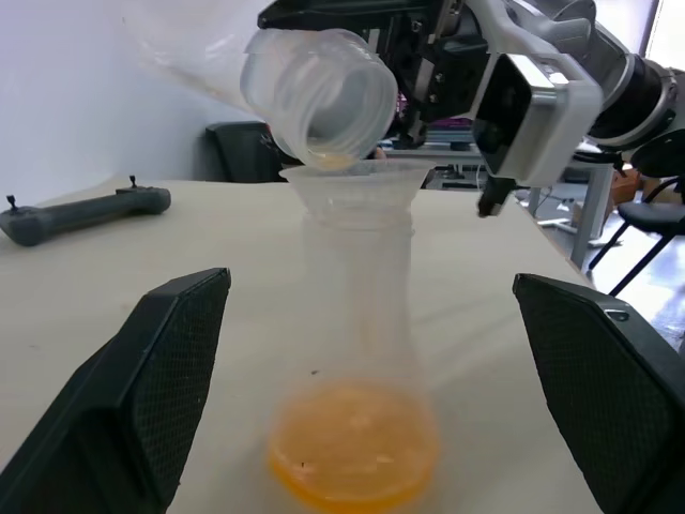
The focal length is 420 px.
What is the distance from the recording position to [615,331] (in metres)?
0.067

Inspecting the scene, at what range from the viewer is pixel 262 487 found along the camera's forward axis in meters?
0.199

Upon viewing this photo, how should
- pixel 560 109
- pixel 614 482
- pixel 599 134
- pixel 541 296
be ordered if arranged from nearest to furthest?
pixel 614 482 < pixel 541 296 < pixel 560 109 < pixel 599 134

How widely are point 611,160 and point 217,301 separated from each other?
1.205 ft

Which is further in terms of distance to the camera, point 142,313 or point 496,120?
point 496,120

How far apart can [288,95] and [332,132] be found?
2.2 centimetres

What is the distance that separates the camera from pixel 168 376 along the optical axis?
67 mm

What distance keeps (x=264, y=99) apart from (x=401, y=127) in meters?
0.067

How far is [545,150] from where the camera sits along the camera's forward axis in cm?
15.3

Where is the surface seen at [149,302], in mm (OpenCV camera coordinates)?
(-34, 8, 74)

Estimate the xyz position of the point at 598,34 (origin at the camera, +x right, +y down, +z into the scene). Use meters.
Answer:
(0.160, -0.138, 0.260)

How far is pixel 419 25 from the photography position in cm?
18.5

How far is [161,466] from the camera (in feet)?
0.211

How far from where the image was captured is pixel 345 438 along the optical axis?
22.6 cm

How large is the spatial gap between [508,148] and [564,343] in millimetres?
101

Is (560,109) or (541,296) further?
(560,109)

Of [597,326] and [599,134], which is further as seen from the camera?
[599,134]

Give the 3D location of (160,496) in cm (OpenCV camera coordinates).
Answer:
(-2.8, 3.7, 6.5)

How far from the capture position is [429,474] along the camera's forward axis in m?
0.208

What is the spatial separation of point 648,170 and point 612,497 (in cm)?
33.2

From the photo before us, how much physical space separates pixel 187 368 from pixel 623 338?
0.237 feet

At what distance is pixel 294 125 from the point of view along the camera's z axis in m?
0.172

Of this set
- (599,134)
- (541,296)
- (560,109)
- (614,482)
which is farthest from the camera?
(599,134)
